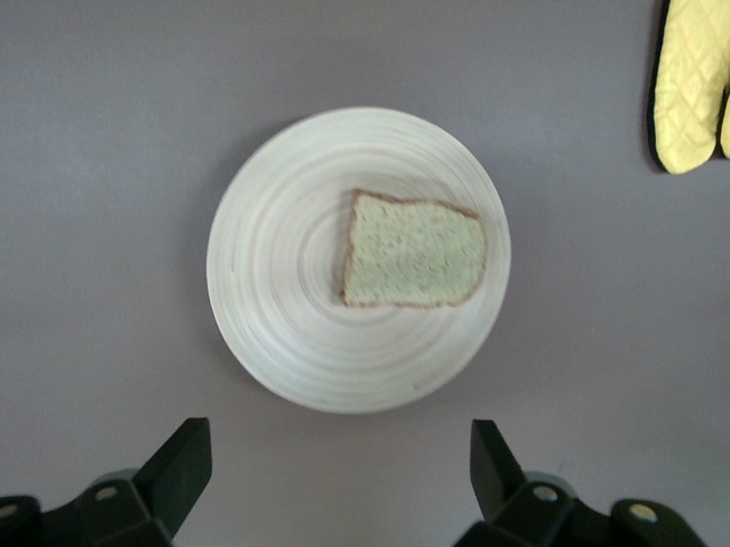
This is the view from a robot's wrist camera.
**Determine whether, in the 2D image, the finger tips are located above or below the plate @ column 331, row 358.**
The finger tips appear below the plate @ column 331, row 358 in the 2D image.

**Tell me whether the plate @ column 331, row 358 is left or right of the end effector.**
That's left.

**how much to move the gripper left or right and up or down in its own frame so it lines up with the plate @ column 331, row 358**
Shift 2.9cm left and 4.8cm down.

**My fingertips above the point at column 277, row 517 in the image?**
Yes.

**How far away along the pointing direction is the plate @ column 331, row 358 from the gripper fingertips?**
29.8cm from the fingertips.

